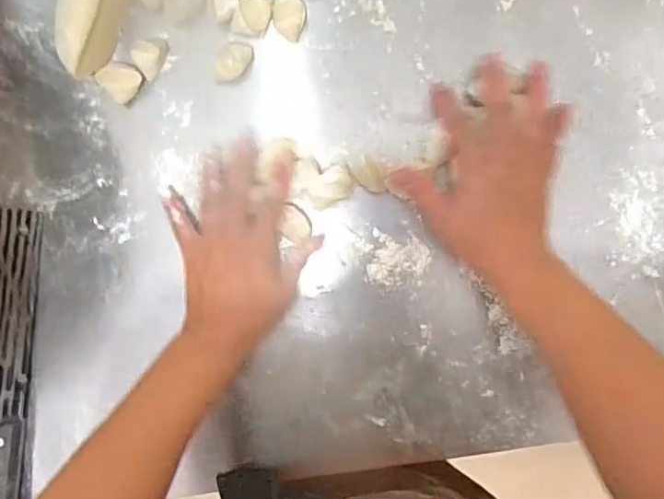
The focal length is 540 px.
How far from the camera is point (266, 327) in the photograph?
430 mm

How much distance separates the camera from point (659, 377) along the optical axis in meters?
0.323

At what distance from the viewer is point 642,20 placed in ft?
1.441

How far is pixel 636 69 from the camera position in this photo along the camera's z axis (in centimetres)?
44.1

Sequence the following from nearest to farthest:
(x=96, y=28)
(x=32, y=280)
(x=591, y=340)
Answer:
(x=591, y=340), (x=96, y=28), (x=32, y=280)

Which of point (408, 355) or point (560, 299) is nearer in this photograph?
point (560, 299)

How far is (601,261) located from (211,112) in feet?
1.148

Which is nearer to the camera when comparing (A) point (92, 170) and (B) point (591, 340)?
(B) point (591, 340)

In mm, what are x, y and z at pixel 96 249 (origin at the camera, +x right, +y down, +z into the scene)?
(-211, 0, 480)

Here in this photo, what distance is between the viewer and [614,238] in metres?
0.451

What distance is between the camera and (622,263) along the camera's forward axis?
0.451 meters

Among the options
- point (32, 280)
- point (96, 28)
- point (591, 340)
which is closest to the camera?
point (591, 340)

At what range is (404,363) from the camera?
1.537ft

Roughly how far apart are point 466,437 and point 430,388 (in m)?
0.052

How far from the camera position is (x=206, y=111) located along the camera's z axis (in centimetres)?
46.7

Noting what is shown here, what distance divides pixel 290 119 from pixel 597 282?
0.289 m

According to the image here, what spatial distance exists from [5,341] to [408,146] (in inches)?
15.51

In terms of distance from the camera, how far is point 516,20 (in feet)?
1.461

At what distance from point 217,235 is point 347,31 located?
0.200m

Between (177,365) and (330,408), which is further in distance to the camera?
(330,408)

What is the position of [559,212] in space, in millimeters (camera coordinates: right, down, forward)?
(190, -31, 460)

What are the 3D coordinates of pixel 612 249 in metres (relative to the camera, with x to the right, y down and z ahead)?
(0.229, 0.001, 0.451)

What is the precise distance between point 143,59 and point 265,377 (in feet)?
0.952
